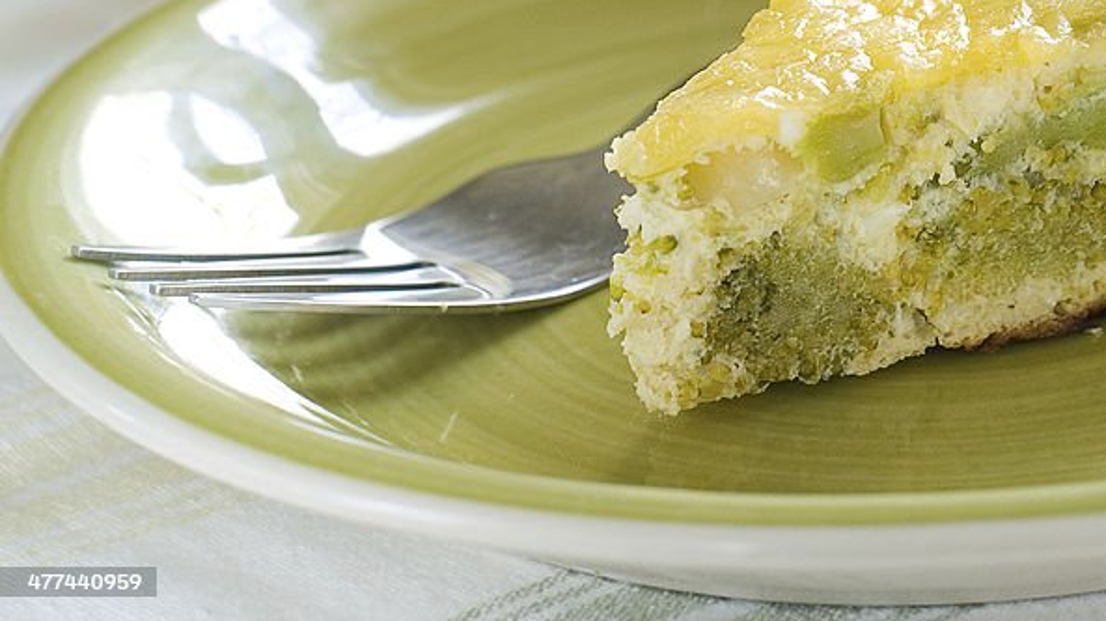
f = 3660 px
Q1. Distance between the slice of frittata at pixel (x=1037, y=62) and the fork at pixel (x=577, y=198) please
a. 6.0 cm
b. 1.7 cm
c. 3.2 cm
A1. a

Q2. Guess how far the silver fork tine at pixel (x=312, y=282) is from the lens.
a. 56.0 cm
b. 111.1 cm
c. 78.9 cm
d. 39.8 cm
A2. d

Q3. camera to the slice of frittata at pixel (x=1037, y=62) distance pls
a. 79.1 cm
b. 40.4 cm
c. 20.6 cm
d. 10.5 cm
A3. b

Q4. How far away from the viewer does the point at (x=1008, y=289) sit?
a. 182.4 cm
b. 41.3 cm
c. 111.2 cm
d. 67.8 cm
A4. b

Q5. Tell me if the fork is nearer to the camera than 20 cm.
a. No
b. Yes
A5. a

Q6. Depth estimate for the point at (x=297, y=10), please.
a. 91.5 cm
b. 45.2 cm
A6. b

